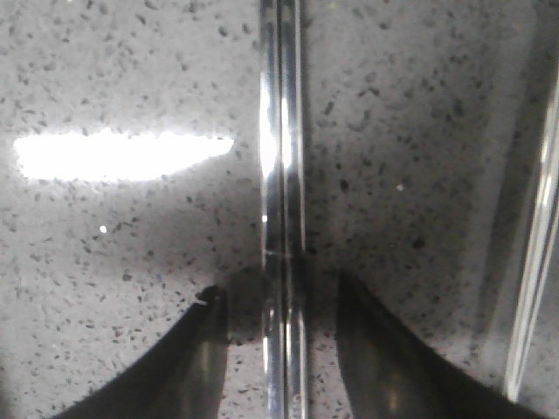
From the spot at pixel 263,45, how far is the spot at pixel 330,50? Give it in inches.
0.6 inches

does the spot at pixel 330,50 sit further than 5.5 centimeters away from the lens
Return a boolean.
True

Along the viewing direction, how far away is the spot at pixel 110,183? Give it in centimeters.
11.4 centimeters

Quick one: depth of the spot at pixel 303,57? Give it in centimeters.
10.1 centimeters

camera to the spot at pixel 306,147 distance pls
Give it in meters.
0.109 meters

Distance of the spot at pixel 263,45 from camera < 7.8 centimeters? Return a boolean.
False

